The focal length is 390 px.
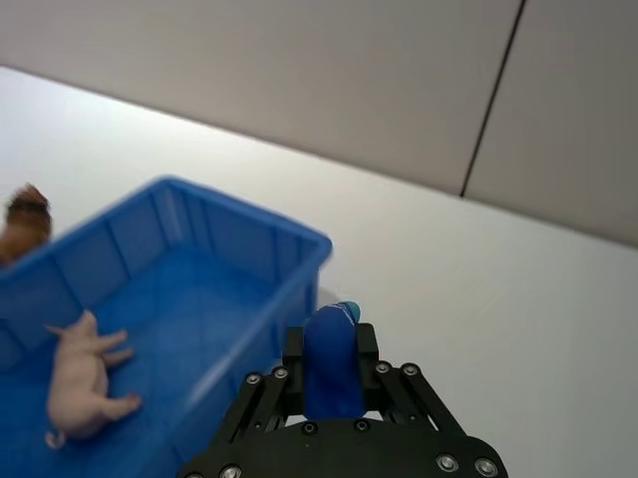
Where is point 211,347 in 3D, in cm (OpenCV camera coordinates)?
(-8.2, 8.3, 30.3)

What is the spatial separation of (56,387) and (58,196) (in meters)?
0.298

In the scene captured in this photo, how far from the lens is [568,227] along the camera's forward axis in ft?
1.449

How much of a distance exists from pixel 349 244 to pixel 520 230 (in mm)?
192

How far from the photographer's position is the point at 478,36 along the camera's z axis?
0.378 m

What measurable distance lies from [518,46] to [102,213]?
0.400 meters

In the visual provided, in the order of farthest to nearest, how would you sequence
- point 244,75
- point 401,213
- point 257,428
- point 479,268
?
point 244,75, point 401,213, point 479,268, point 257,428

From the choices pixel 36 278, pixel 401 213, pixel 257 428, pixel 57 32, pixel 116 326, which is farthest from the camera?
pixel 57 32

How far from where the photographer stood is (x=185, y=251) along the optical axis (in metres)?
0.378

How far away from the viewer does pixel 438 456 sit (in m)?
0.100

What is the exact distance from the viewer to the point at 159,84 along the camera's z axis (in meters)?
0.606

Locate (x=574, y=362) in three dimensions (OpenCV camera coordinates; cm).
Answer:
(20.2, 9.7, 30.5)

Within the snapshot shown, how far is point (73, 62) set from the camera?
2.200 feet

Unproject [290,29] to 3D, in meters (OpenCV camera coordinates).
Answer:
(-0.032, -0.251, 0.465)

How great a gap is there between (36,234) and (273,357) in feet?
0.765

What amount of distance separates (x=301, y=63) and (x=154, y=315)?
343mm

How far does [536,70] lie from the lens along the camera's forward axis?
37.2cm

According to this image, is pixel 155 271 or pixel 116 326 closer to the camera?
pixel 116 326

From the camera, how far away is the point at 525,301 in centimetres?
35.3

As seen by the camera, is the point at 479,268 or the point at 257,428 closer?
the point at 257,428

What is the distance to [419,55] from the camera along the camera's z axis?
414mm

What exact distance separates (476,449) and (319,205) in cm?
36.6

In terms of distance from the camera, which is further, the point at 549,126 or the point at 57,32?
the point at 57,32
